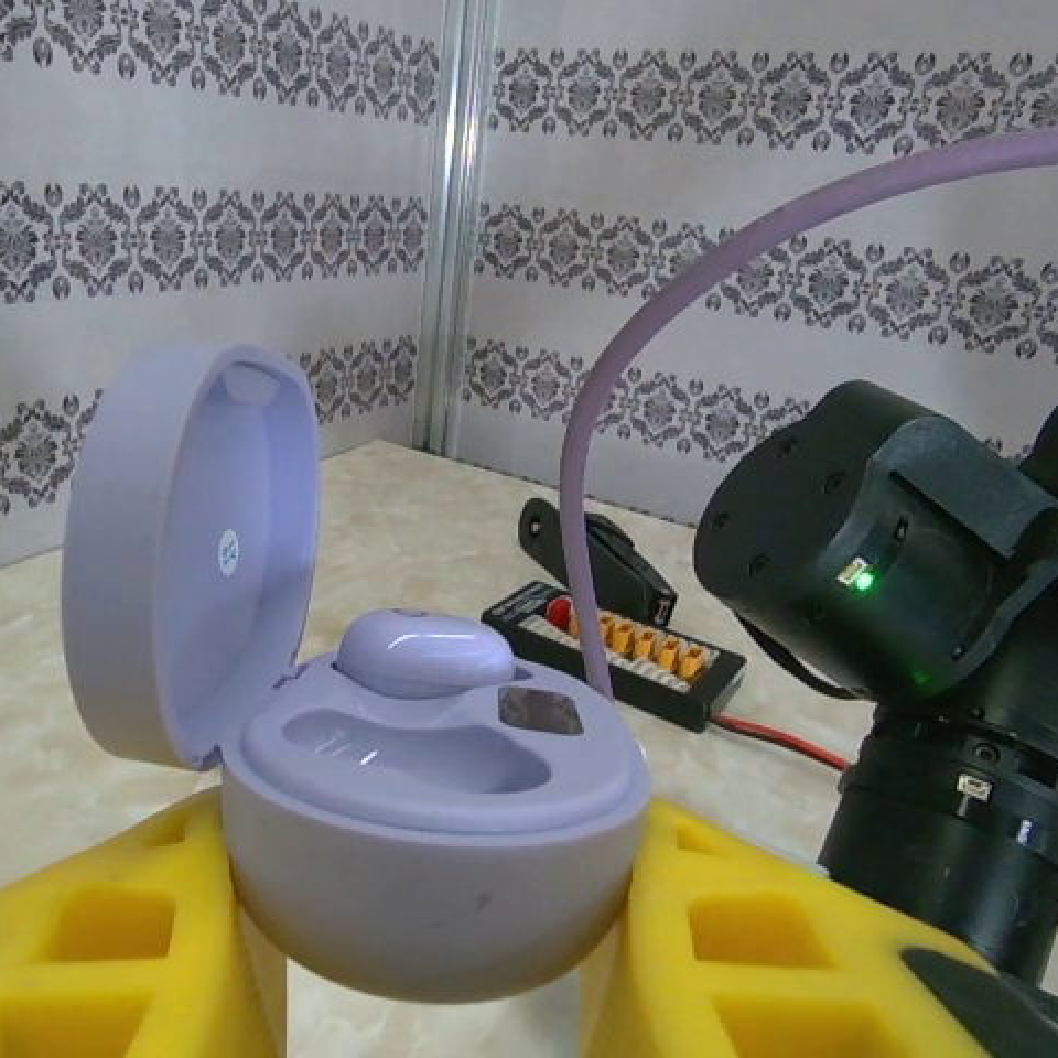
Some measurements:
Q: how long is the lilac earbud
Answer in meters.
A: about 0.020 metres
Q: distance camera the lilac earbud
Answer in meters.
A: about 0.097 metres
Q: depth from camera for the open lilac charging case
Answer in meters.
A: about 0.063 metres
